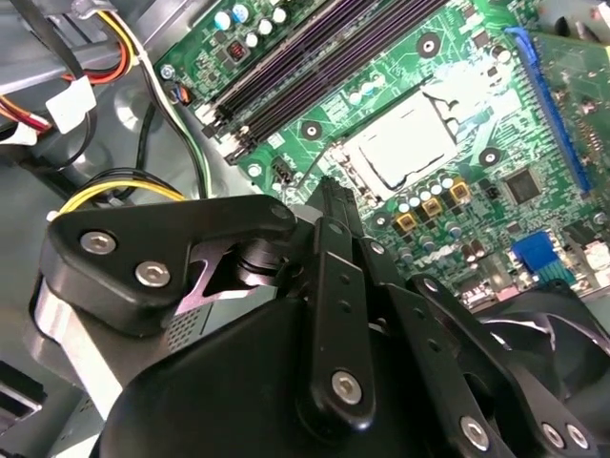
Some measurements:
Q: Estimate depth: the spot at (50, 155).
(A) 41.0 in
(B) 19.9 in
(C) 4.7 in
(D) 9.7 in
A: D
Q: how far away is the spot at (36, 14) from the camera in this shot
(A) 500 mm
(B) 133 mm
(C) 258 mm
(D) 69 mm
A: B
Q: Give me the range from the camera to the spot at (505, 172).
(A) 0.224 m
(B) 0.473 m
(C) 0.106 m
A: A
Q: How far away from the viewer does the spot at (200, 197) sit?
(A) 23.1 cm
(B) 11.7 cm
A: A
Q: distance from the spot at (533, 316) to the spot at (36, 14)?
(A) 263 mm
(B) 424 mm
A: A
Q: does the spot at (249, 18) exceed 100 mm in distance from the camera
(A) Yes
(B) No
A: A
